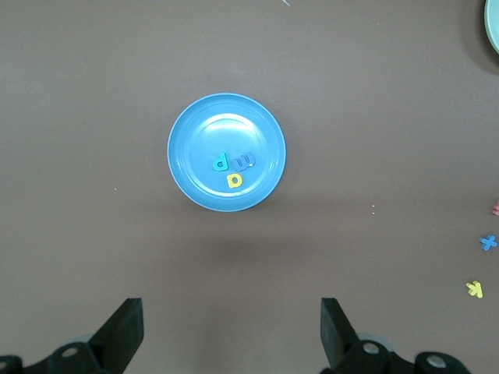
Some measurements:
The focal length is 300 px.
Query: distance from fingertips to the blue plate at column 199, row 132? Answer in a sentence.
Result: The separation between the fingertips and the blue plate at column 199, row 132 measures 39.0 centimetres.
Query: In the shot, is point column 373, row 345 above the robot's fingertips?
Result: No.
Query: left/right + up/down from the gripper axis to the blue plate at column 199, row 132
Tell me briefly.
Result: Move 7.9 centimetres left and 13.0 centimetres up.
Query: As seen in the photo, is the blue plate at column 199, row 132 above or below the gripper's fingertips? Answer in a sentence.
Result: The blue plate at column 199, row 132 appears above the gripper's fingertips in the photo.
